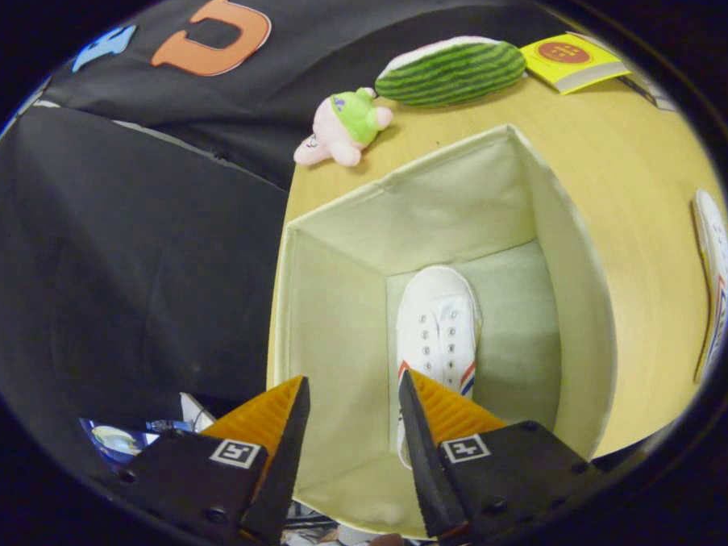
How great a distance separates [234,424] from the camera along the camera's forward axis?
0.273 feet

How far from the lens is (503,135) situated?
4.71 inches

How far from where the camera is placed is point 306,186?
585 mm

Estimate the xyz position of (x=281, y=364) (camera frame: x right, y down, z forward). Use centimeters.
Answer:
(-6.2, 8.1, 18.0)

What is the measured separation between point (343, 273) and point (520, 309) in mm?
193

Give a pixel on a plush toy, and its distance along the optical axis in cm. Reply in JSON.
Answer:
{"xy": [346, 128], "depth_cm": 40.0}

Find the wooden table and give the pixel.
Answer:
(630, 153)

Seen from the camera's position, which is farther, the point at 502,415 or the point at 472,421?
the point at 502,415

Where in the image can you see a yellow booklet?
(568, 60)

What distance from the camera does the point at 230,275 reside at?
0.824 metres

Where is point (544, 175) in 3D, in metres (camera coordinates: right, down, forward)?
(0.099, -0.060, 0.105)

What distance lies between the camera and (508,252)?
0.254m

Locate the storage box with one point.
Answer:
(573, 253)

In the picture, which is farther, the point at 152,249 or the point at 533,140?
the point at 152,249

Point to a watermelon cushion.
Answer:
[452,69]

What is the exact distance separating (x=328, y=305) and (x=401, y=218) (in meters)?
0.112

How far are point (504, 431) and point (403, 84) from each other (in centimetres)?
50.0

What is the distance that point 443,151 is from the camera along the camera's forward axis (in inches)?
5.59

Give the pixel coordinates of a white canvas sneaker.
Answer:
(437, 322)

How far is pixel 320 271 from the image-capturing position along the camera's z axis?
9.52 inches

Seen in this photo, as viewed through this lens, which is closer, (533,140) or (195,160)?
(533,140)

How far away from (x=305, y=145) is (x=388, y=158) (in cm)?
19.8

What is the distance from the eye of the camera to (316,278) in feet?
0.771
